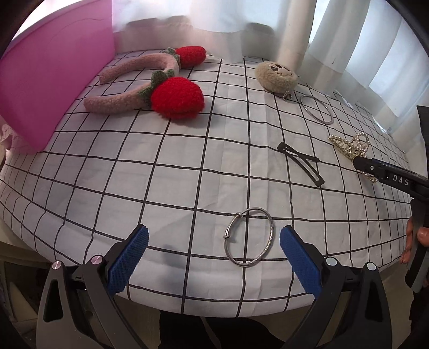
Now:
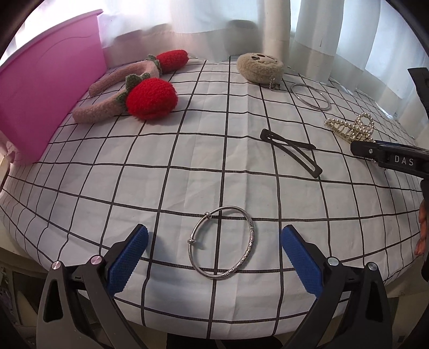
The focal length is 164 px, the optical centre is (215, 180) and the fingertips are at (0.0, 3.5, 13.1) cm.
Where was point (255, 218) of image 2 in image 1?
[274, 217]
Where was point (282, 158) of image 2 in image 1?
[293, 168]
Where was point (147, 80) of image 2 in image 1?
[173, 78]
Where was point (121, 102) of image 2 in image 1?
[144, 96]
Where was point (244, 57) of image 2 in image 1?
[264, 66]
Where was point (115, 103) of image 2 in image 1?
[138, 97]
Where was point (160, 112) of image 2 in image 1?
[189, 114]
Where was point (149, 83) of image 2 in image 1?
[178, 82]
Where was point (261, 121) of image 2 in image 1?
[277, 132]
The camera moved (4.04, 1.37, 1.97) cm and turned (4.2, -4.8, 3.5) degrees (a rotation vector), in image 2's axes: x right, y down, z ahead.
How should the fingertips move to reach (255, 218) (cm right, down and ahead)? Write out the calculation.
Same point in image 1: (274, 217)
Lens distortion: too large to triangulate
Estimated depth ≈ 12.0 cm
Right of the camera = (x - centre x) · depth / focal length = (255 - 215) · 12.0 / 164 = 2.9 cm
Down from the camera = (y - centre y) · depth / focal length = (218 - 180) · 12.0 / 164 = 2.8 cm
Offset = (right, down, depth) - fingertips = (2.9, 2.8, 12.0) - (0.0, 3.5, 13.1) = (2.9, -0.7, -1.1) cm
Between the fingers? maybe
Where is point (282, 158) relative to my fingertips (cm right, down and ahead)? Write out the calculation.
Same point in image 1: (293, 168)
Lens distortion: too large to triangulate
Estimated depth ≈ 14.7 cm
Right of the camera ≈ 6.4 cm
Down from the camera ≈ -2.1 cm
Offset = (right, down, depth) - fingertips = (6.4, -2.1, 14.7) - (0.0, 3.5, 13.1) = (6.4, -5.6, 1.6) cm
Between the fingers? no
